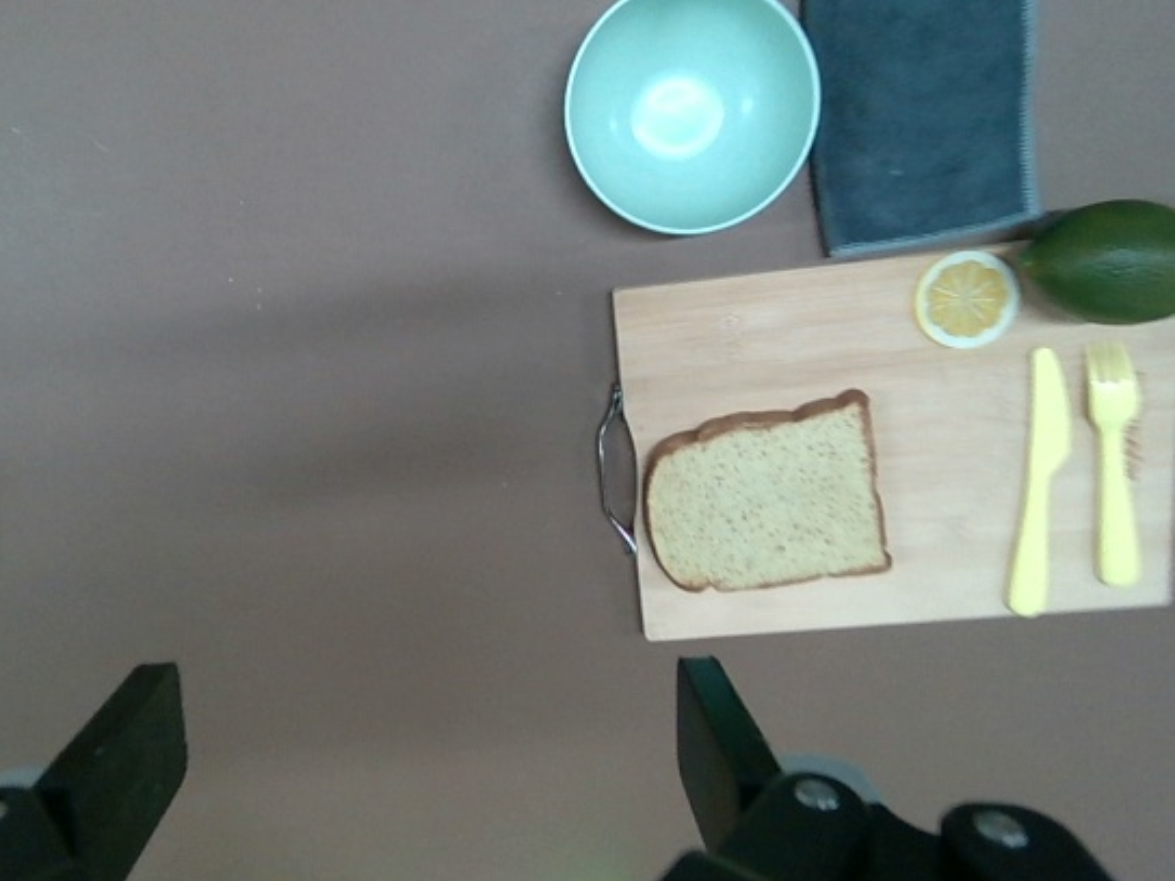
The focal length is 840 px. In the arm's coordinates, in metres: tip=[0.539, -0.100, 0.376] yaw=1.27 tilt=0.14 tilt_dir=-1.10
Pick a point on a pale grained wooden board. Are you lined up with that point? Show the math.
Pale grained wooden board: pixel (764, 340)
Going straight down, the gripper lands at: (523, 336)
Offset right in the image ≈ 0.147 m
Offset up in the image ≈ -0.001 m
Image right, in the arm's axes = (cos(yaw), sin(yaw)) = (cos(1.27), sin(1.27)) = (0.296, 0.955)
Image up, in the arm's axes = (-sin(yaw), cos(yaw)) = (-0.955, 0.296)
Move = offset right × image right + offset up × image up = 0.147 × (0.296, 0.955) + (-0.001) × (-0.955, 0.296) = (0.044, 0.140) m
Goal = tip + move = (0.539, -0.100) + (0.044, 0.140) = (0.583, 0.040) m
Length of the move = √(0.044² + 0.140²) = 0.147 m
Lined up (within 0.02 m)? 0.147 ≥ 0.02, so no
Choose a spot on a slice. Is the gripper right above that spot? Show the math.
Slice: pixel (758, 498)
Going straight down, the gripper lands at: (523, 336)
Offset right in the image ≈ 0.147 m
Offset up in the image ≈ -0.101 m
Image right, in the arm's axes = (cos(yaw), sin(yaw)) = (cos(1.27), sin(1.27)) = (0.296, 0.955)
Image up, in the arm's axes = (-sin(yaw), cos(yaw)) = (-0.955, 0.296)
Move = offset right × image right + offset up × image up = 0.147 × (0.296, 0.955) + (-0.101) × (-0.955, 0.296) = (0.140, 0.110) m
Goal = tip + move = (0.539, -0.100) + (0.140, 0.110) = (0.679, 0.010) m
Length of the move = √(0.140² + 0.110²) = 0.178 m
Lined up (within 0.02 m)? 0.178 ≥ 0.02, so no
